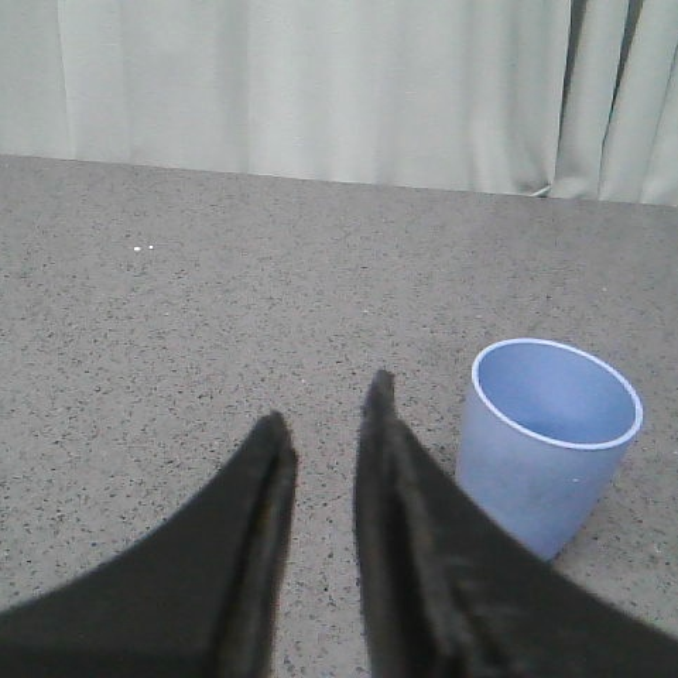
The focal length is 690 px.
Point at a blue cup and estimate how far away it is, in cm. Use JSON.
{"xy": [552, 417], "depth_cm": 37.4}
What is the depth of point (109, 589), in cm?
6.4
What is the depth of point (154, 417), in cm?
43.5
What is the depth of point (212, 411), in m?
0.45
